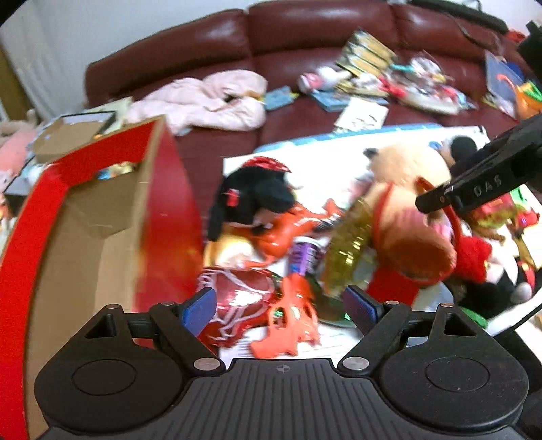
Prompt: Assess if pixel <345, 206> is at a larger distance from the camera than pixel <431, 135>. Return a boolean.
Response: false

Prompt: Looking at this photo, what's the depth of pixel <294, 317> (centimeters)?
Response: 31.4 centimetres

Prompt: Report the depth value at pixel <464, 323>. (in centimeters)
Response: 7.0 centimetres

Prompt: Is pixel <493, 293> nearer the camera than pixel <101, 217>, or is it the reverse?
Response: pixel <493, 293>

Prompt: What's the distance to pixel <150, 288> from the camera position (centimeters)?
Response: 19.9 centimetres

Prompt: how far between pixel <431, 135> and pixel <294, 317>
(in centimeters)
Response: 61.9 centimetres

